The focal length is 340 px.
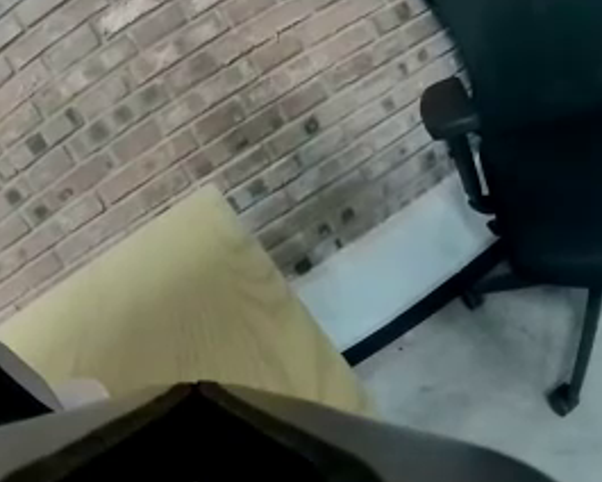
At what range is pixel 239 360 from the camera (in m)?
0.195

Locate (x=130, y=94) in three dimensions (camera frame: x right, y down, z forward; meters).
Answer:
(-0.336, -0.304, 0.599)

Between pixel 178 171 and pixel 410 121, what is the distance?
1.933ft

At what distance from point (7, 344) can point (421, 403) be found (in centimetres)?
94.3

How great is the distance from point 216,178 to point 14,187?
464mm

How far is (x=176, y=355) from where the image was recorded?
0.222 m

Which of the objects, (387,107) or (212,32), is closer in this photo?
(212,32)

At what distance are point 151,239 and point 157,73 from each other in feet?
1.245

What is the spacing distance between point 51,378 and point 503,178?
81.1 centimetres

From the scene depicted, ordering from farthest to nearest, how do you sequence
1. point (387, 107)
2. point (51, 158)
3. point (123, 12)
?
1. point (387, 107)
2. point (51, 158)
3. point (123, 12)

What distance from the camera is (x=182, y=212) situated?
493mm

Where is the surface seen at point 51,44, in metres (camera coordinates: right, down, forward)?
(-0.478, -0.401, 0.494)

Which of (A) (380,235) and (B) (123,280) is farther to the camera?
(A) (380,235)

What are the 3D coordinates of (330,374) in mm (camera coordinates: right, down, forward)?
(16, 63, 164)

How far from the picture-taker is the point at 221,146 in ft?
2.338

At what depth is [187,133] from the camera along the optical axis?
2.212 ft

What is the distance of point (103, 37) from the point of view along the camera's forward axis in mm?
534

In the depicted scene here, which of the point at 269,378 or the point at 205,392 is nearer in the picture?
the point at 205,392

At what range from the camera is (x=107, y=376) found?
0.231m

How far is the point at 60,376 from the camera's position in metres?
0.257

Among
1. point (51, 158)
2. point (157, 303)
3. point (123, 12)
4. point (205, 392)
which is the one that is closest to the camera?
point (205, 392)

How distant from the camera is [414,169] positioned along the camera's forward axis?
920mm

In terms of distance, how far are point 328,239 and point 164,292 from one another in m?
0.630
